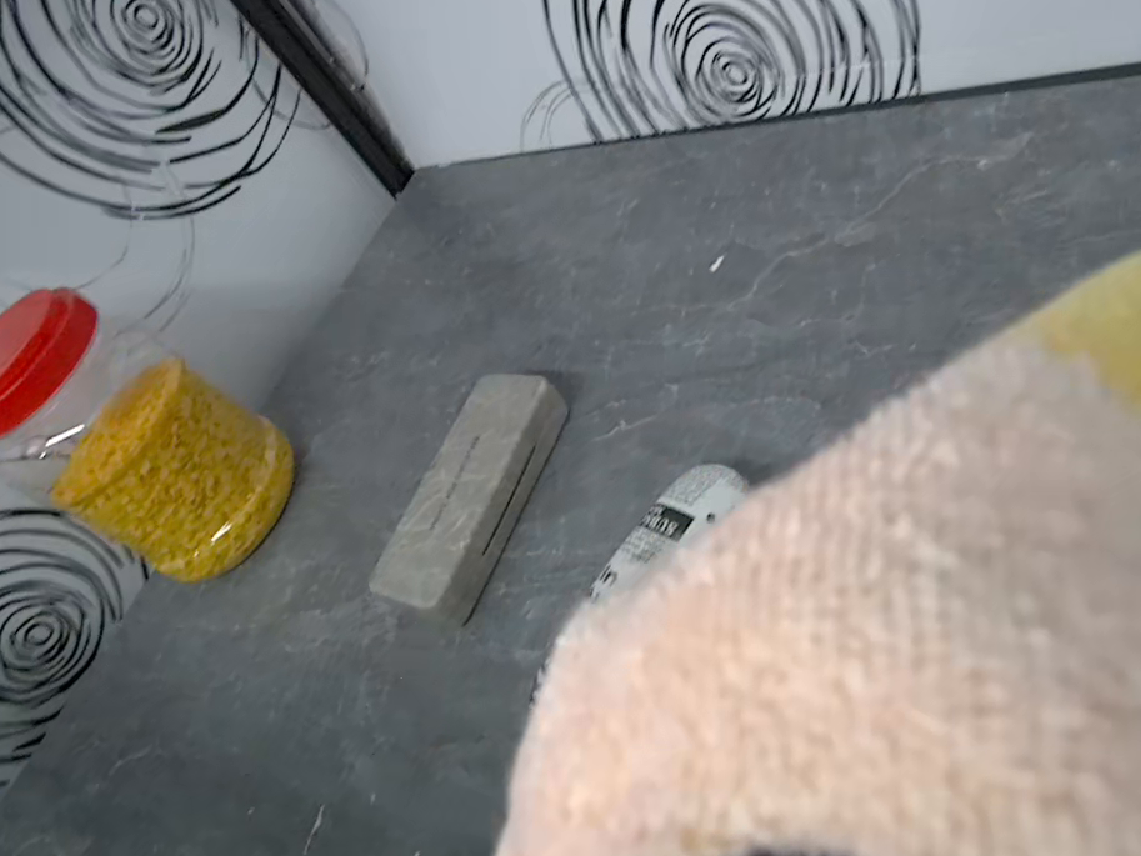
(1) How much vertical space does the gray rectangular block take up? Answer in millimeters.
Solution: 35
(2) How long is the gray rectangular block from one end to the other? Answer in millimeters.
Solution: 159
